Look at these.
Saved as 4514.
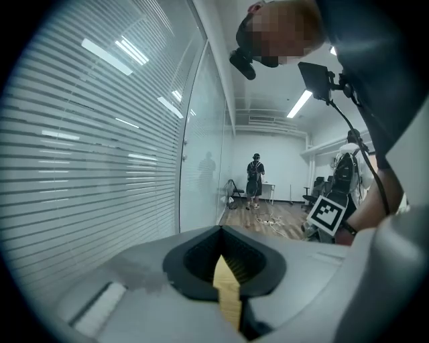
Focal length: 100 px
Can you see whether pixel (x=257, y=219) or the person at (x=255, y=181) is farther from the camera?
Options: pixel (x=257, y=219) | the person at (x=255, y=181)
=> the person at (x=255, y=181)
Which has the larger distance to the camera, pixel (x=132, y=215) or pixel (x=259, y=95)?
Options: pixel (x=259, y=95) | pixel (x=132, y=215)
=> pixel (x=259, y=95)
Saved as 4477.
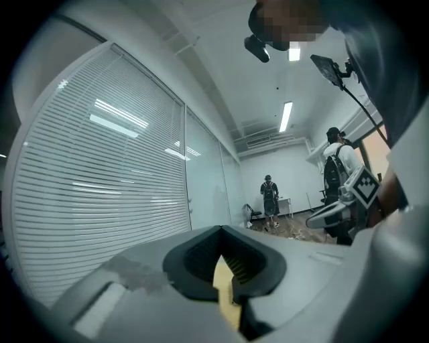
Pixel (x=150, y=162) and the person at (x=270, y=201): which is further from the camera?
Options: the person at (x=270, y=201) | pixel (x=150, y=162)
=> the person at (x=270, y=201)
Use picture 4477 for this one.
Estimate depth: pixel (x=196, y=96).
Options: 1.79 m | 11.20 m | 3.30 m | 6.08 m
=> 1.79 m
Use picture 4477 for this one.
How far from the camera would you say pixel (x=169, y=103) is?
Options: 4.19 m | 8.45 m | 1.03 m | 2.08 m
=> 1.03 m
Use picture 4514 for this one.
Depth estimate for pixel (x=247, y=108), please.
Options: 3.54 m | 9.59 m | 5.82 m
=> 3.54 m
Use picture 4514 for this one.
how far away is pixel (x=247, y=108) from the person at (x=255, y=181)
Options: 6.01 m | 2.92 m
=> 2.92 m
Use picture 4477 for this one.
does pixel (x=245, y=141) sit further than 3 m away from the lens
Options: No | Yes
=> Yes
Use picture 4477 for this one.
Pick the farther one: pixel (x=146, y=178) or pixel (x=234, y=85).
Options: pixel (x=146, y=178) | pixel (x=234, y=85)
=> pixel (x=234, y=85)
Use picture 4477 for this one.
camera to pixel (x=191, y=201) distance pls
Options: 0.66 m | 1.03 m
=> 1.03 m
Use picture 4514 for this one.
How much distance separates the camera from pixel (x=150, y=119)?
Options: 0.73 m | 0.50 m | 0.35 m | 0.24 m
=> 0.35 m
